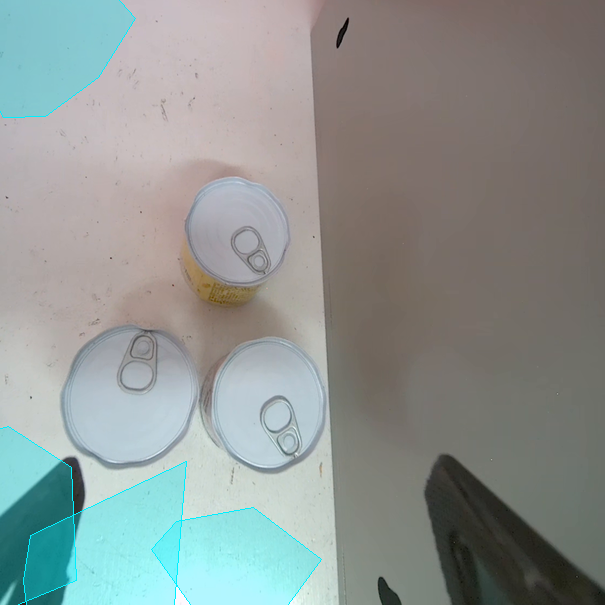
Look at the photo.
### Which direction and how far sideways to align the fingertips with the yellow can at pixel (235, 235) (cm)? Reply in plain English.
1.0 cm to the left, roughly.

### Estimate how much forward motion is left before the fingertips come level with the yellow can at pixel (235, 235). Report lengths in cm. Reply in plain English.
The yellow can at pixel (235, 235): 17.2 cm.

